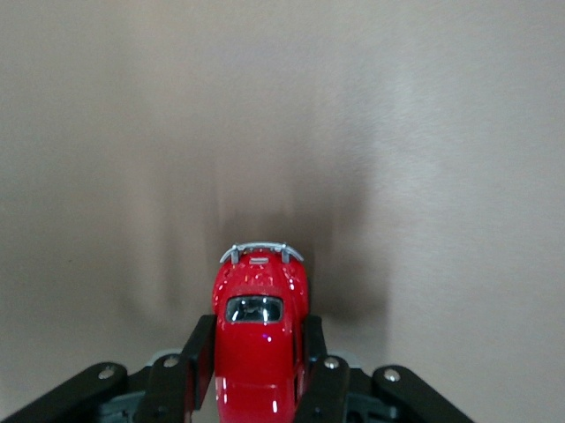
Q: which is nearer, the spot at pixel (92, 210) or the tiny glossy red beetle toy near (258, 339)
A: the tiny glossy red beetle toy near (258, 339)
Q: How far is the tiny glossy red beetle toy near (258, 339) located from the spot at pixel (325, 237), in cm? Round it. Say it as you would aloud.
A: six centimetres
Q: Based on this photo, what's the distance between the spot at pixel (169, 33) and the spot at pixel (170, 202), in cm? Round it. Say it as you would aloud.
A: eight centimetres
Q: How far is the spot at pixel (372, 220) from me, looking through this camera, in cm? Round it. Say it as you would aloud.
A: sixteen centimetres
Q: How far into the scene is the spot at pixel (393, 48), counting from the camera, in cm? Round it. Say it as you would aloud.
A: fifteen centimetres
